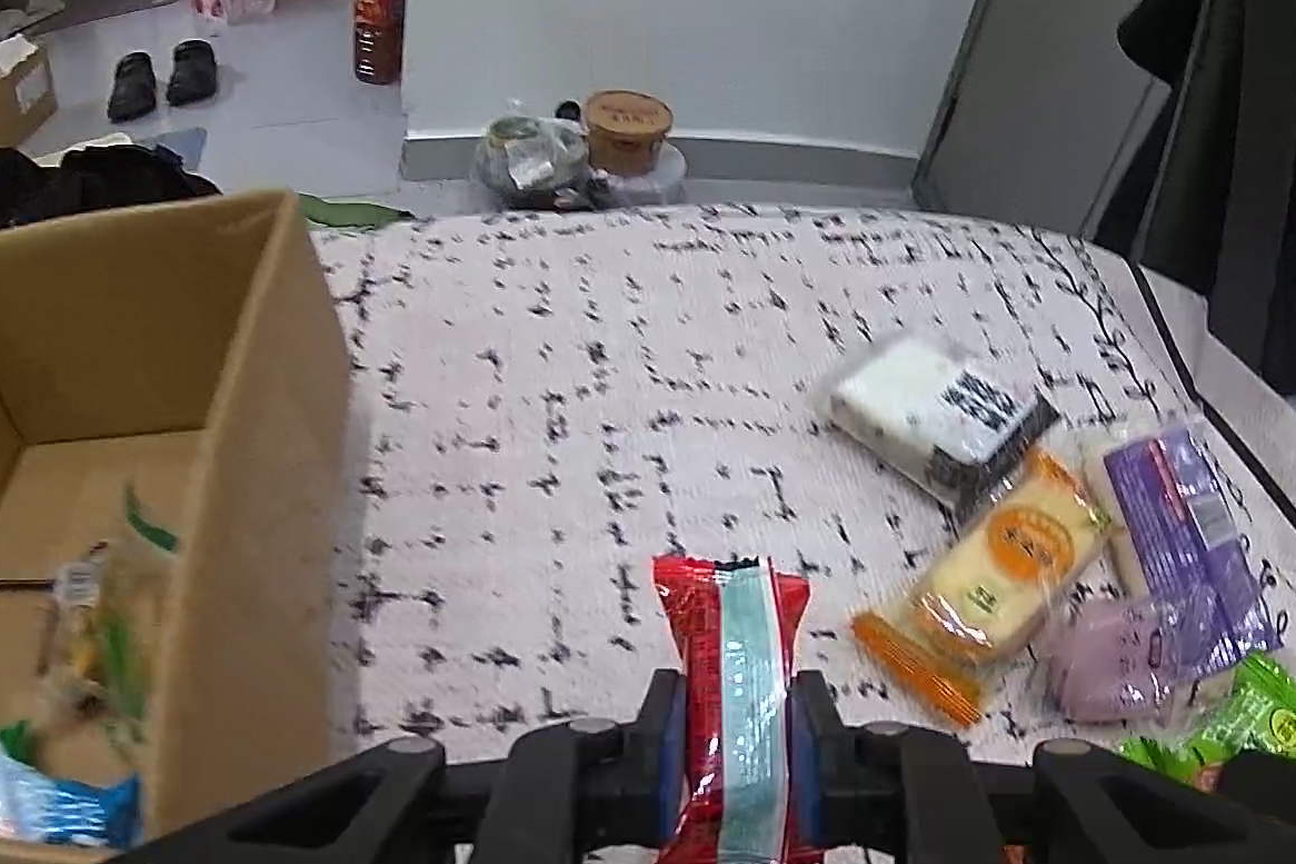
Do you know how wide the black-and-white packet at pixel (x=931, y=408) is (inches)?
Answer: 2.7 in
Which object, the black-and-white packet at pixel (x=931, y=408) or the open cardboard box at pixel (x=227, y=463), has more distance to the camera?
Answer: The black-and-white packet
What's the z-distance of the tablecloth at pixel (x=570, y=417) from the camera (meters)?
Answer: 0.300 m
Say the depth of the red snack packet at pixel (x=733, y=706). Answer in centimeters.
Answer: 13.3 cm
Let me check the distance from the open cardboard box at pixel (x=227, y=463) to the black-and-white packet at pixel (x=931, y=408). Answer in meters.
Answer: 0.221 m
